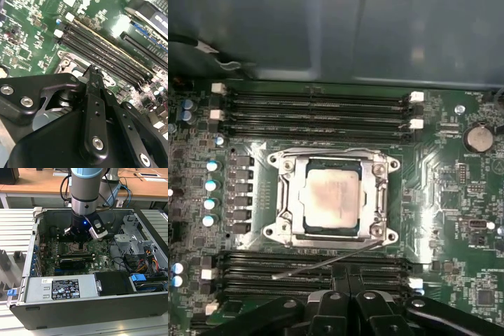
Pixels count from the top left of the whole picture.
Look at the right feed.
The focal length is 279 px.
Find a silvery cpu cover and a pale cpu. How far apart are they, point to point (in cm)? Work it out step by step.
Silvery cpu cover: at (290, 199), depth: about 20.9 cm
Pale cpu: at (329, 199), depth: about 20.7 cm
Difference in the image plane: about 2.9 cm
Depth difference = 20.9 - 20.7 = 0.2 cm
Straight-line distance = sqrt(difference in the image plane^2 + depth difference^2) = sqrt(2.9^2 + 0.2^2) = 2.9 cm
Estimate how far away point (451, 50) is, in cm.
16.7
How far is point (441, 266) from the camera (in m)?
0.213
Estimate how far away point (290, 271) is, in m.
0.210
